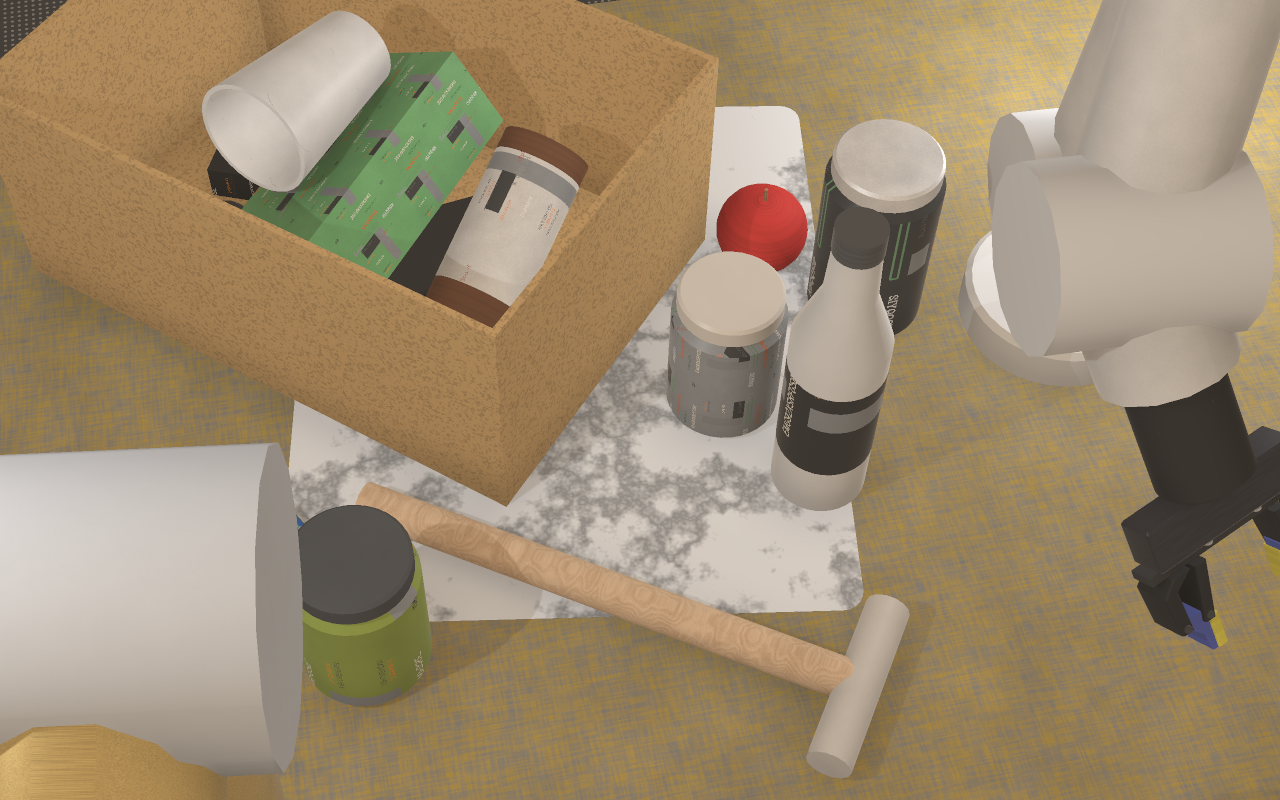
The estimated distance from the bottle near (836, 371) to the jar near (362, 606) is 293 millimetres.
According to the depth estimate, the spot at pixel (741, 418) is 1133 millimetres from the camera.
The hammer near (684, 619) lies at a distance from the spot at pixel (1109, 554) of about 274 millimetres.
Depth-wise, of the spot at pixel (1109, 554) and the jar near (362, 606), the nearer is the jar near (362, 606).
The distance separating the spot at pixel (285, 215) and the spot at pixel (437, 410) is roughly 164 millimetres.
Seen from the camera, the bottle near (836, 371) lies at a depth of 1010 millimetres.
